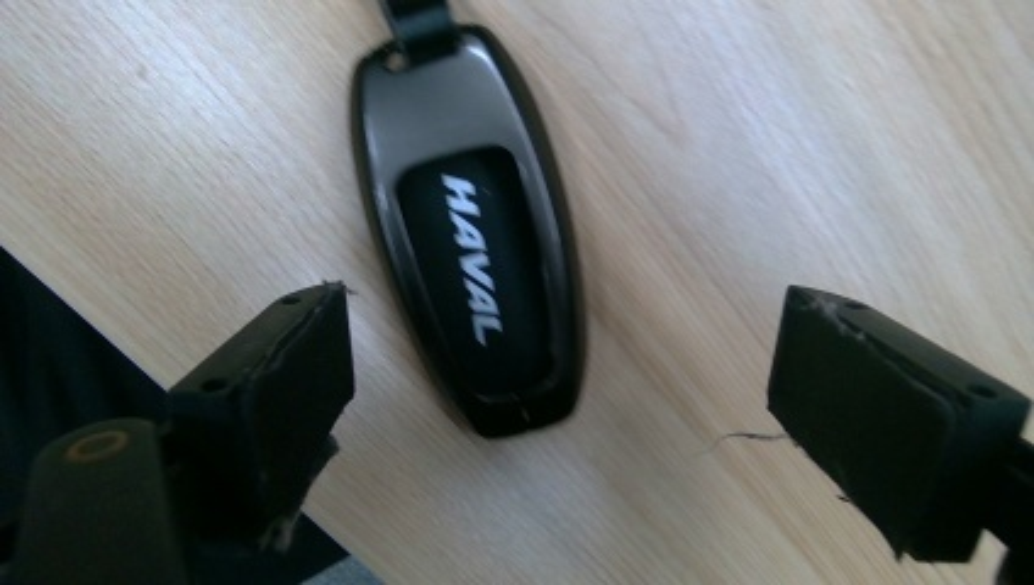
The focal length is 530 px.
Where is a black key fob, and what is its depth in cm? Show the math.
Location: (454, 154)
Opposite edges: (381, 238), (559, 185)
Apparent span = √((559 - 381)² + (238 - 185)²) = 186 px
Physical span ≈ 3.9 cm
Distance = focal length · physical span / apparent span = 530 · 3.9 / 186 = 11.1 cm
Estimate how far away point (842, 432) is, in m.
0.078
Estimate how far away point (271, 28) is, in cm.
11.5
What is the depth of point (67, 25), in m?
0.113
